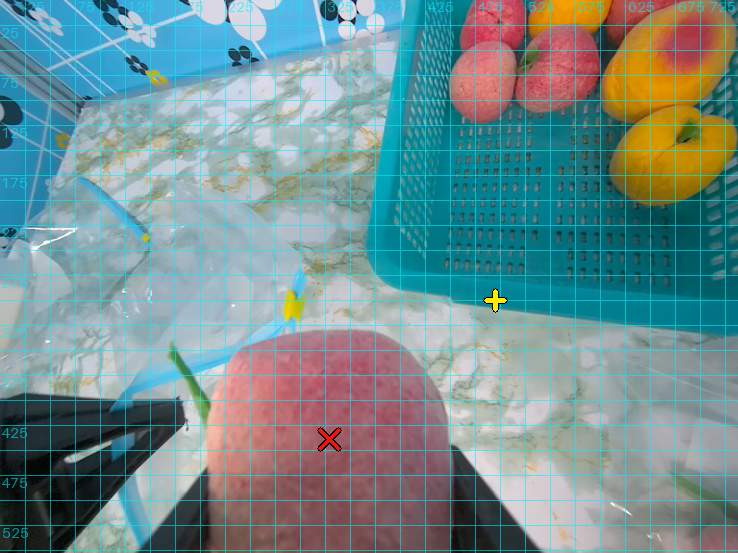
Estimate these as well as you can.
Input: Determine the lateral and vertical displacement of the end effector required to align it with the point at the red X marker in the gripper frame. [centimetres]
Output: Right by 0.0 centimetres; up by 3.2 centimetres.
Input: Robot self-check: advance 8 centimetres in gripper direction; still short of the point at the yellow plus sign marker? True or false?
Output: True.
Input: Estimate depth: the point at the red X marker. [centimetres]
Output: About 6.5 centimetres.
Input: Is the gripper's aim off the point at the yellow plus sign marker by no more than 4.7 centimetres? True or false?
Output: False.
